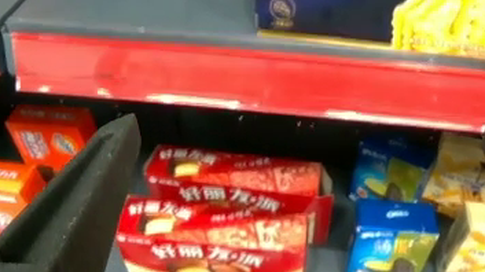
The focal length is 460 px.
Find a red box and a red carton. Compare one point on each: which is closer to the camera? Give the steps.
Red box: at (194, 176), depth: about 57.8 cm
Red carton: at (204, 245), depth: about 51.4 cm
Depths: 51.4 < 57.8
Closer: red carton
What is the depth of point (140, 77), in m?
0.285
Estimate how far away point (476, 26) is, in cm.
25.6
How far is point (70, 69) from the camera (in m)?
0.290
